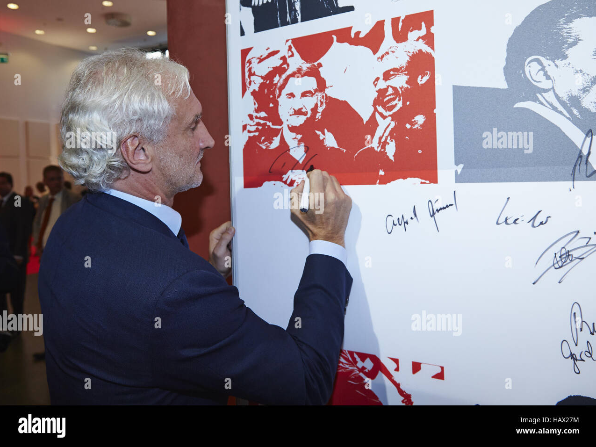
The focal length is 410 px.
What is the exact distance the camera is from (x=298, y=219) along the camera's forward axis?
1.17 m

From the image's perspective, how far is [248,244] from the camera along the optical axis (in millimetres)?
1287

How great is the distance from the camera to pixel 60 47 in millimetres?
7840

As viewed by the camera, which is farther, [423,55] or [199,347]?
[423,55]

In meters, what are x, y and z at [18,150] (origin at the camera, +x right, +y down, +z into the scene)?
(-5.21, -1.36, 7.67)

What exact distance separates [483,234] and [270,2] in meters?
0.88

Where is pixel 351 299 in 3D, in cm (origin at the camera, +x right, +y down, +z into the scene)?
(15, 21, 112)

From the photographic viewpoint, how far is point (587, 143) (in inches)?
33.3

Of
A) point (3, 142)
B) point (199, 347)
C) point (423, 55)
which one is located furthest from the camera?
point (3, 142)

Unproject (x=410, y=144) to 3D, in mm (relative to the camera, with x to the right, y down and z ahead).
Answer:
(274, -192, 1001)

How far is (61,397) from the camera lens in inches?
38.8

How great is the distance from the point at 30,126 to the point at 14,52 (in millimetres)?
1302

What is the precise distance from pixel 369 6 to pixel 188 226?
934 millimetres

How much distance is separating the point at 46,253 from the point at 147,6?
19.1 ft

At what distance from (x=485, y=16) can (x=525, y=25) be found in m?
0.09

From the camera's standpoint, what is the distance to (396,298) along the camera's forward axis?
105cm

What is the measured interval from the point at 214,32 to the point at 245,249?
2.48 feet

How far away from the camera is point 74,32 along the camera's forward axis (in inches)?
273

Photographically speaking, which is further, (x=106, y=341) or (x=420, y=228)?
(x=420, y=228)

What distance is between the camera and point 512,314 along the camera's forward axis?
917 mm

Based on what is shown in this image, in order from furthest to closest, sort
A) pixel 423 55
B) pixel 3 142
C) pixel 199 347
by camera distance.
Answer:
pixel 3 142 > pixel 423 55 > pixel 199 347

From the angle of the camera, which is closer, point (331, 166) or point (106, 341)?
point (106, 341)

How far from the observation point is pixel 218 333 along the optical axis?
802mm
